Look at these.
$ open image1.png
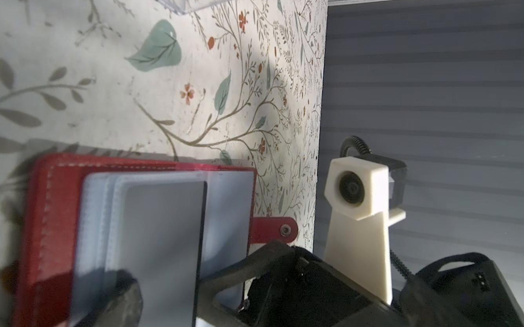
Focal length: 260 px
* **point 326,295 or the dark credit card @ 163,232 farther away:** Point 326,295
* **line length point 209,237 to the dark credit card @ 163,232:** 4.1 cm
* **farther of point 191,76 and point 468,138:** Point 468,138
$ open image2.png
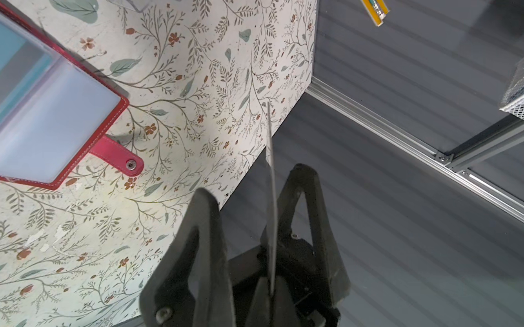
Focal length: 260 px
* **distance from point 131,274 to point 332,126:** 60.8 cm
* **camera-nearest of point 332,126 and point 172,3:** Point 172,3
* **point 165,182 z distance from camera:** 41.9 cm
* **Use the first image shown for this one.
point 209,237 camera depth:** 15.4 cm
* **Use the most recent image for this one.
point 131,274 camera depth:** 48.7 cm
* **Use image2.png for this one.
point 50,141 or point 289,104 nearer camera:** Point 50,141
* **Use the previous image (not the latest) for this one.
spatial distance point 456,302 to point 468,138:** 54.0 cm
